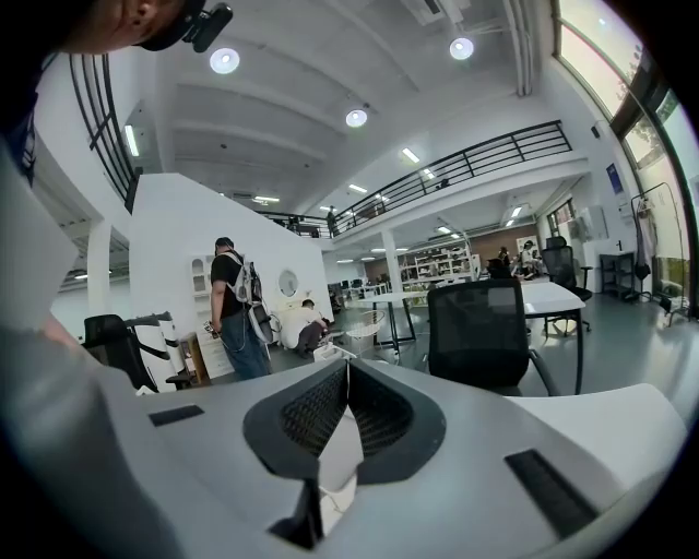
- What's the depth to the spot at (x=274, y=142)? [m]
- Approx. 4.441 m.
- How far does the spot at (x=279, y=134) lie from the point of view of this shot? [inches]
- Approx. 167.5 in.
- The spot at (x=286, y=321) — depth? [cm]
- Approx. 249.6 cm.
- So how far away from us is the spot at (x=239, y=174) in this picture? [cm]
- Approx. 532.0 cm.
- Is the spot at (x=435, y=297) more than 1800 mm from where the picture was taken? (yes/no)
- No.
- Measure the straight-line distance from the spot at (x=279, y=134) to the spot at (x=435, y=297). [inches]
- Approx. 261.1 in.
